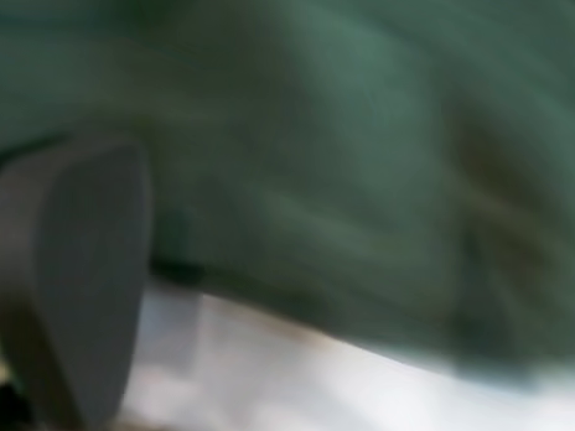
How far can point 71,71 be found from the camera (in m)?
0.155

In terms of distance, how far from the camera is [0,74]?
0.156 m

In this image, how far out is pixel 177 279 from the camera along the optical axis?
193mm

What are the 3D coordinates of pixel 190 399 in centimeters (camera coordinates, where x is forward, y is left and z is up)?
(20.2, 2.8, -5.4)

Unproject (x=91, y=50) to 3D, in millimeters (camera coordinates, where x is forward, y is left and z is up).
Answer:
(154, 42, 36)

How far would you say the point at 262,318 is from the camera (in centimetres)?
19.5

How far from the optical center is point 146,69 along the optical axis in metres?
0.154

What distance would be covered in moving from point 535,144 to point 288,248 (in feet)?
0.241

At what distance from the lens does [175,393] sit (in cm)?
20.1

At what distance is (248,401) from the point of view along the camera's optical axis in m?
0.201

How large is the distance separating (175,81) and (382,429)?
0.117 m

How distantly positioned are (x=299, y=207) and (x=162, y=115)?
4.8 centimetres

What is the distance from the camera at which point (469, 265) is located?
18.8 cm

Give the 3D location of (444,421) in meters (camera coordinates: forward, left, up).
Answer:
(0.199, -0.048, -0.062)

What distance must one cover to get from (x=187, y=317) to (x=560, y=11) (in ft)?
0.430

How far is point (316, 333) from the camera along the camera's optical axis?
0.195m

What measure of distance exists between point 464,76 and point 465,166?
0.024 m
